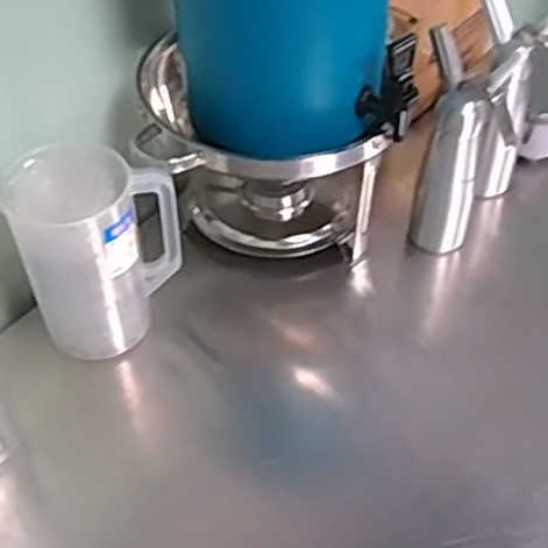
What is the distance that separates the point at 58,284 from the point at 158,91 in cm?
28.3

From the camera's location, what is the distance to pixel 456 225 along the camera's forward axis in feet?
3.56

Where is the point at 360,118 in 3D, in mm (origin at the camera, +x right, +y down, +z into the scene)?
(101, -182, 938)

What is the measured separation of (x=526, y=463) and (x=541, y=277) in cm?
53.3

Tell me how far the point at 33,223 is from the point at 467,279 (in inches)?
27.58

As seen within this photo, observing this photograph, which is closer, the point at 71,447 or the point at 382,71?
the point at 382,71

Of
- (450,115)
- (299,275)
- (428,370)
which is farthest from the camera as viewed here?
(428,370)

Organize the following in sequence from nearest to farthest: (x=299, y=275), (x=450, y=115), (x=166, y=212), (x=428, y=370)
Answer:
(x=166, y=212)
(x=450, y=115)
(x=299, y=275)
(x=428, y=370)

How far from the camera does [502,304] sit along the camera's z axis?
4.154ft

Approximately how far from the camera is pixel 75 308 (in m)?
0.91

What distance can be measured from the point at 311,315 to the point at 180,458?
316 mm

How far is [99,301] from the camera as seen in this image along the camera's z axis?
93.3 cm

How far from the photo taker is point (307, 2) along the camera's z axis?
34.75 inches

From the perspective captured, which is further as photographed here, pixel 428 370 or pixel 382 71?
pixel 428 370

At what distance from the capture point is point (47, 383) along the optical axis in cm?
114.7

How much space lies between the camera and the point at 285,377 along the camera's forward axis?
1.41 m

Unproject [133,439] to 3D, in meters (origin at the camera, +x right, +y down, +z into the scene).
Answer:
(-0.216, 0.254, 1.239)

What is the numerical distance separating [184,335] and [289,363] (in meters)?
0.26

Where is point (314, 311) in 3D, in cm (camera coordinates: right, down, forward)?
(6.3, 5.8, 123.4)

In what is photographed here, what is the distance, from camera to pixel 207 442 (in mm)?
1337

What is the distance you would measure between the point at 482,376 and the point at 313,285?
347 mm

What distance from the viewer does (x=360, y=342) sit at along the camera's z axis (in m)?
1.29
